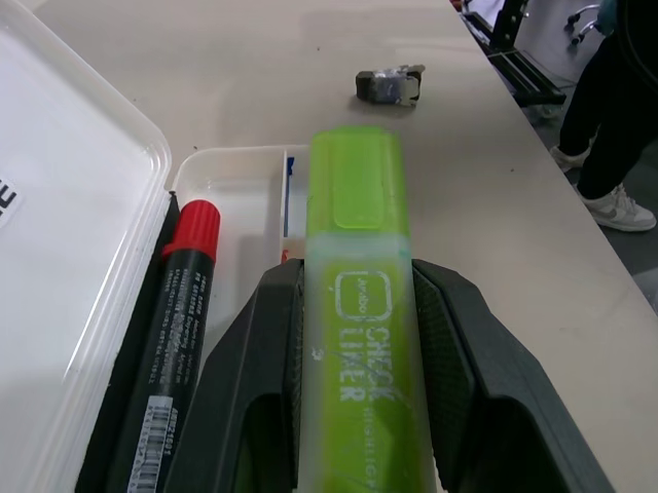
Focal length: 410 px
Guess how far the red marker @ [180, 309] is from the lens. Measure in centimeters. Its depth is about 13.3 cm.
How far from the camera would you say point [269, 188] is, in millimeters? The camera is 194 mm from point [269, 188].
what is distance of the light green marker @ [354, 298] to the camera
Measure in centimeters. Around 8.4 cm.
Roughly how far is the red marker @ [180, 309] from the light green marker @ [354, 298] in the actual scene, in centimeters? ~7.3 cm
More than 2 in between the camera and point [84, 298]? yes
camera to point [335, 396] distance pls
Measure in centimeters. That's 7.4 cm.
